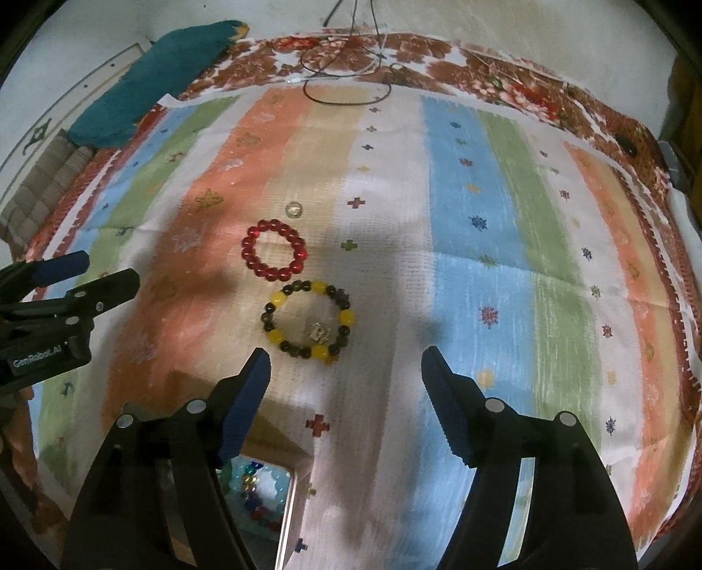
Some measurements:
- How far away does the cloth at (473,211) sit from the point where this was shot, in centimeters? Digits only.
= 28.7
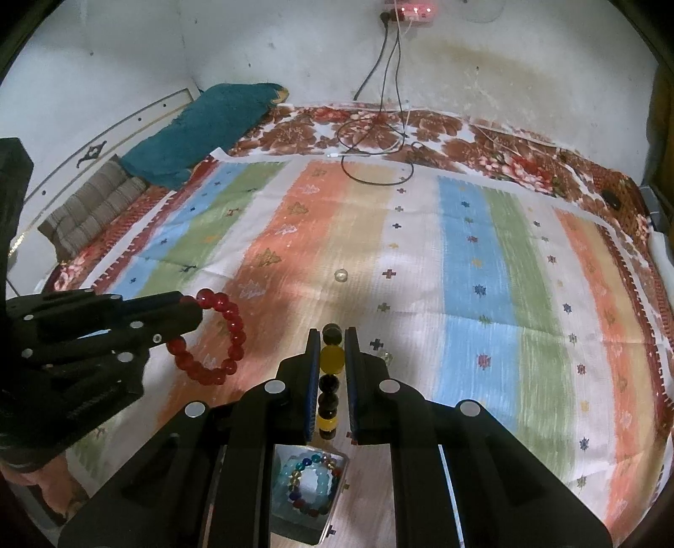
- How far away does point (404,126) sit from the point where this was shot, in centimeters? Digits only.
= 71.4
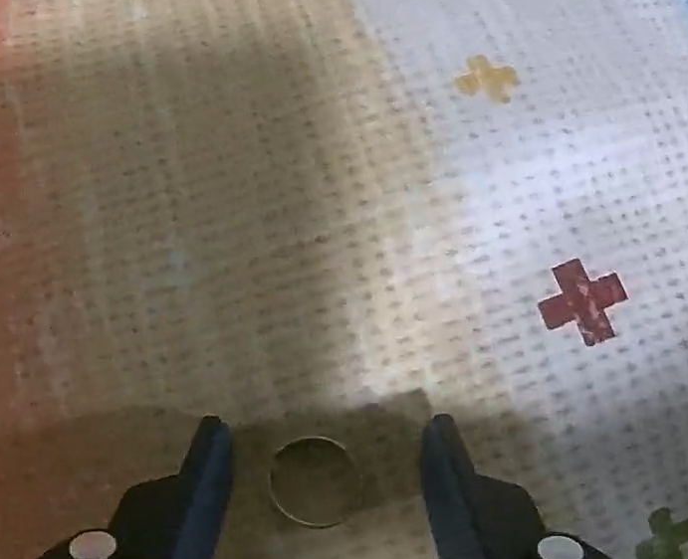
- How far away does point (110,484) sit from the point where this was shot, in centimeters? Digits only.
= 11.2
